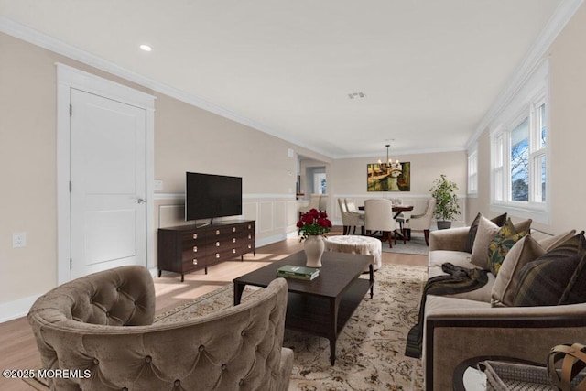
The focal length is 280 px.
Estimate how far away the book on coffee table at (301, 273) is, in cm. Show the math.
Opposite edges: (277, 270), (319, 275)
True size ≈ 31.6 cm
Size in the image = √((319 - 277)² + (275 - 270)²) = 42 px
Distance from the camera = focal length · true size / size in the image = 280 · 31.6 / 42 = 210.7 cm
